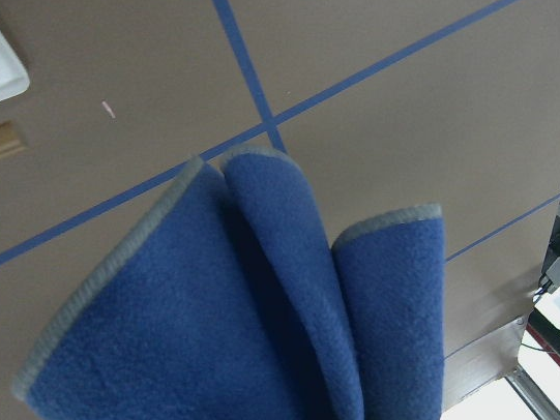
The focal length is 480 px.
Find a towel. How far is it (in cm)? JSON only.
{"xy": [223, 323], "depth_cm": 10.9}
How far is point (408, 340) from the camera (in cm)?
10.6
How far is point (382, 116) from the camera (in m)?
0.470
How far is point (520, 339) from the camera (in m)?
1.214
